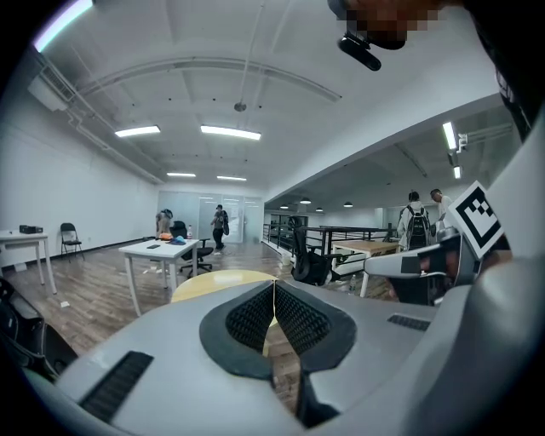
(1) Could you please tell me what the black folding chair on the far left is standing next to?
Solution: The white wall
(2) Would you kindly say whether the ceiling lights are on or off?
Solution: They are on
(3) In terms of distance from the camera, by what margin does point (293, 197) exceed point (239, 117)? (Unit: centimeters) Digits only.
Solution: 371
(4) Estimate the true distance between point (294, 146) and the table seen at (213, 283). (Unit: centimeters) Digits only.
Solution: 395
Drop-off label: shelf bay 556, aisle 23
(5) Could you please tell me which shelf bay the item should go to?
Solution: Shelf bay 556
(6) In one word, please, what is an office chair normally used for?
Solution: Sitting
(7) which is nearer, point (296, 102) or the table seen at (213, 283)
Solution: table seen at (213, 283)
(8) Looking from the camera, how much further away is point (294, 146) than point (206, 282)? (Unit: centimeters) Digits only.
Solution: 289
